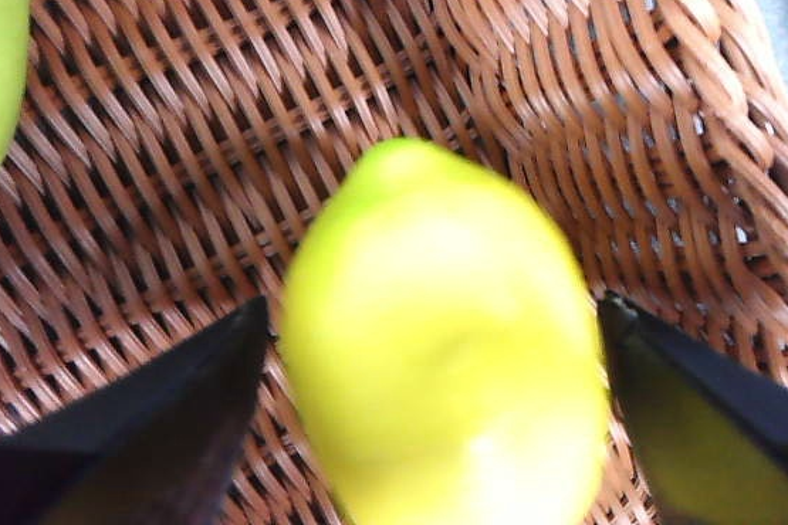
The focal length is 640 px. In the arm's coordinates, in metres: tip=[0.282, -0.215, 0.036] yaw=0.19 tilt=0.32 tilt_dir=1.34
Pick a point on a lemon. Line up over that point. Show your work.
Lemon: pixel (445, 339)
Where the gripper would land: (434, 315)
Error right in the picture ≈ -0.003 m
Error up in the picture ≈ 0.006 m (as if seen from straight overhead; perspective puts the point's pixel below the landing spot)
Picture right, in the arm's axes = (cos(yaw), sin(yaw)) = (cos(0.19), sin(0.19)) = (0.982, 0.189)
Picture up, in the arm's axes = (-sin(yaw), cos(yaw)) = (-0.189, 0.982)
Move = error right × picture right + error up × picture up = -0.003 × (0.982, 0.189) + 0.006 × (-0.189, 0.982) = (-0.004, 0.005) m
Target = tip + move = (0.282, -0.215) + (-0.004, 0.005) = (0.278, -0.210) m
Distance to move = √((-0.004)² + 0.005²) = 0.006 m
Already lined up (within 0.02 m)? 0.006 < 0.02, so yes
